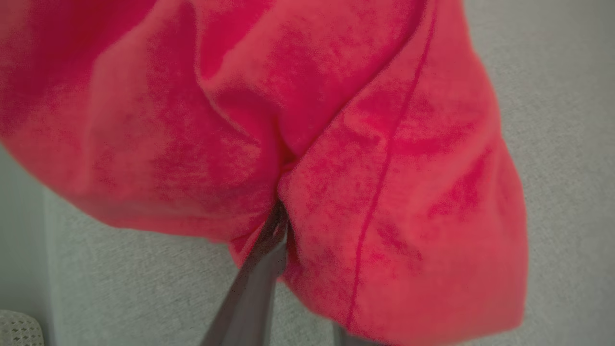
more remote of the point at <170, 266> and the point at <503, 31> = point at <503, 31>
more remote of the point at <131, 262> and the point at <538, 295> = point at <131, 262>
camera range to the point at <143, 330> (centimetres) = 11.6
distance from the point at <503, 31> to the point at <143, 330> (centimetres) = 30.8
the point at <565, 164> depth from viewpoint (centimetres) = 13.2
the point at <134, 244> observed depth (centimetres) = 13.1
